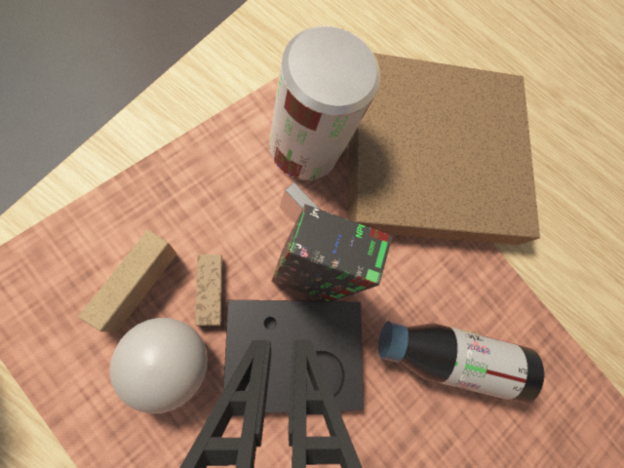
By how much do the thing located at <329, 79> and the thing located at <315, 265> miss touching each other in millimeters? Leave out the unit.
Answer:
65
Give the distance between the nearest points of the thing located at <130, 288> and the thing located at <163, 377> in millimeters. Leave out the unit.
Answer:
13
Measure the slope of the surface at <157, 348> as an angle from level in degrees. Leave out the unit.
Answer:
22
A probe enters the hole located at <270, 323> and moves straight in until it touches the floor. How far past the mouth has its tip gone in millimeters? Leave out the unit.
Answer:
11
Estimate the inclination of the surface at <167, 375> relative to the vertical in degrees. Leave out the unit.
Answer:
69
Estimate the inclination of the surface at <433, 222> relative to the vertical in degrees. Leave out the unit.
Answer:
88
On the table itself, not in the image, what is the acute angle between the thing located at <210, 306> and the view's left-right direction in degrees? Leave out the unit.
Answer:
88
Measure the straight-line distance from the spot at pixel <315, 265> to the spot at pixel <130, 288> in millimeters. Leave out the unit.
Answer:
141
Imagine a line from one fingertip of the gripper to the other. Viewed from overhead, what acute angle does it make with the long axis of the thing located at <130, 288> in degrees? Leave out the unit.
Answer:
57
